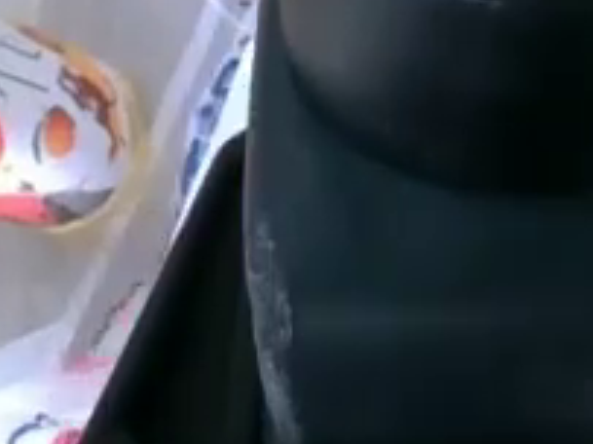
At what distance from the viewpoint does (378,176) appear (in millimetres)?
70

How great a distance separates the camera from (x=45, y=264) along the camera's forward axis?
378 millimetres

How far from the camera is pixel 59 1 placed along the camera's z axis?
386 millimetres

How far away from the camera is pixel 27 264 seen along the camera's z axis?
38.1 centimetres

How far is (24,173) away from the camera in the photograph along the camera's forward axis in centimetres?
31.5

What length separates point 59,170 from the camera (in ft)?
1.069
